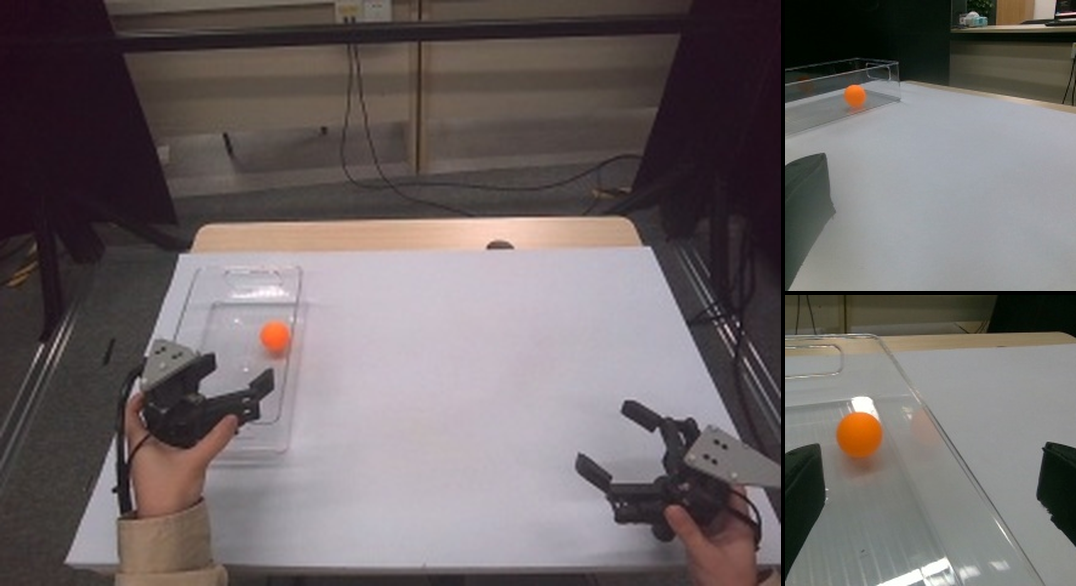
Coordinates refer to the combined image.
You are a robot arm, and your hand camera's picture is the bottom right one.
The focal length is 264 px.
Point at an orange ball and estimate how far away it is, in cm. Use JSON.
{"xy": [858, 434], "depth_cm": 22.2}
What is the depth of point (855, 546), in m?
0.192
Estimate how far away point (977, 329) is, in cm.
171.7
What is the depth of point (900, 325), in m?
1.568
